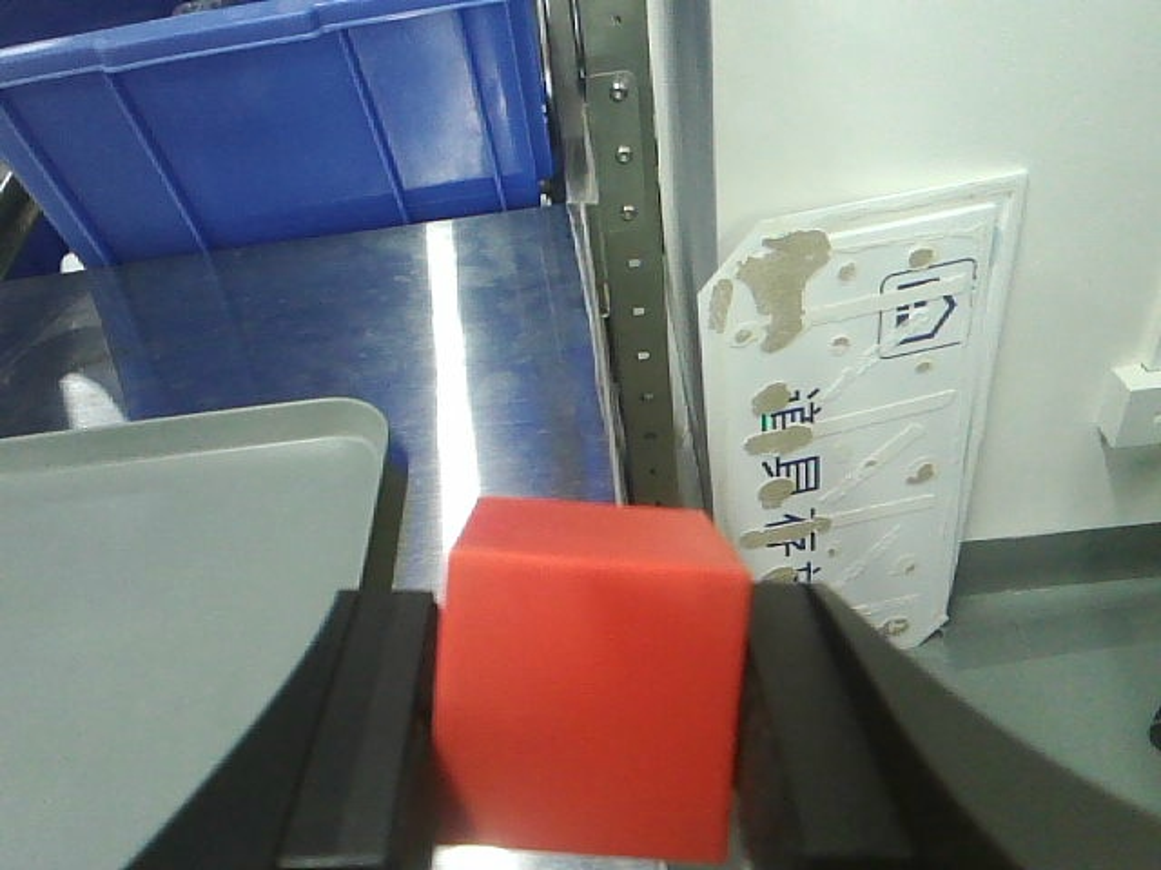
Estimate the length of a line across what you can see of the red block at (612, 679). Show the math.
Actual span ≈ 3.2 cm
Edges: (437, 665), (739, 690)
Apparent span = √((739 - 437)² + (690 - 665)²) = 303 px
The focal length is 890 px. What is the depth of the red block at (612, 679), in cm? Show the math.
Distance from the camera = focal length · actual span / apparent span = 890 · 3.2 / 303 = 9.4 cm
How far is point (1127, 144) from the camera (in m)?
0.83
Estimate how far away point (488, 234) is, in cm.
55.3
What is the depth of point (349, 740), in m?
0.08
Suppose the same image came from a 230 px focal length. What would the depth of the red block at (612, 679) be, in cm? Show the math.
Distance from the camera = focal length · actual span / apparent span = 230 · 3.2 / 303 = 2.4 cm
